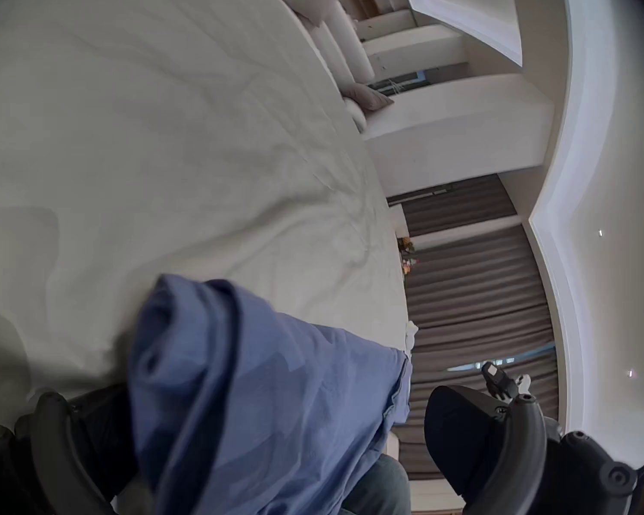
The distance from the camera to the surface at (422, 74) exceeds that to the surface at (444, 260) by one hundred fifty centimetres.
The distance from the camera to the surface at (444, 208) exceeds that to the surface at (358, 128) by one hundred sixty-eight centimetres.
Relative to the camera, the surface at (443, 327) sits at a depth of two hundred ninety-six centimetres.
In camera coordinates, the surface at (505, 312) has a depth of two hundred sixty-five centimetres.
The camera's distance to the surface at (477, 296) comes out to two hundred ninety-two centimetres.
